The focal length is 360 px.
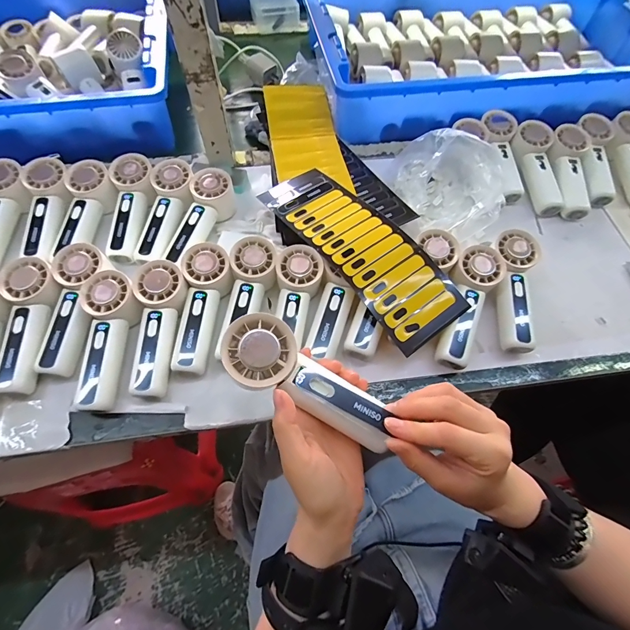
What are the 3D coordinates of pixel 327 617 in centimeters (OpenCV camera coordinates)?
(0.9, 22.8, 26.8)

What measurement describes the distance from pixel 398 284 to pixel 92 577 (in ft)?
3.64

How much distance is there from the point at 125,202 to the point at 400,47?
644 millimetres

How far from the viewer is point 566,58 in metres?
0.78

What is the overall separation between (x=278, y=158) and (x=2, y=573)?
4.108ft

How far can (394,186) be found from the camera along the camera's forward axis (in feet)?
1.76

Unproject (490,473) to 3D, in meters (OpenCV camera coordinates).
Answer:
(0.122, 0.111, 0.247)

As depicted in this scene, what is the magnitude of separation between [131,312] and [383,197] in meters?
0.38

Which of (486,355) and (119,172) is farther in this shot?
(119,172)

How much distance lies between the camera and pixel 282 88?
0.63 metres

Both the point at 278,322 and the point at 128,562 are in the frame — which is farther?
the point at 128,562

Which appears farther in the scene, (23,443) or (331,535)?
(23,443)

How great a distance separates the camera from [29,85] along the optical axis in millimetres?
585

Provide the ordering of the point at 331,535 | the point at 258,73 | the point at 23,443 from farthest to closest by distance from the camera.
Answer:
1. the point at 258,73
2. the point at 23,443
3. the point at 331,535

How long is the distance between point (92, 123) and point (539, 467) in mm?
1470

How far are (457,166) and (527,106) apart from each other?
0.23 m

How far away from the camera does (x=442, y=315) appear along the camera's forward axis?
42.8cm

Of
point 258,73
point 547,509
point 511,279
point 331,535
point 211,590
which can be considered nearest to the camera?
point 331,535

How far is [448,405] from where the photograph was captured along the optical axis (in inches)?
10.24

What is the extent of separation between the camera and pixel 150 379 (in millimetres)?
385

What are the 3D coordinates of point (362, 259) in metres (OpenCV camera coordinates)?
(0.058, -0.068, 0.432)

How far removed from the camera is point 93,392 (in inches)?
14.84

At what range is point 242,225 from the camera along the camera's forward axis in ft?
1.70
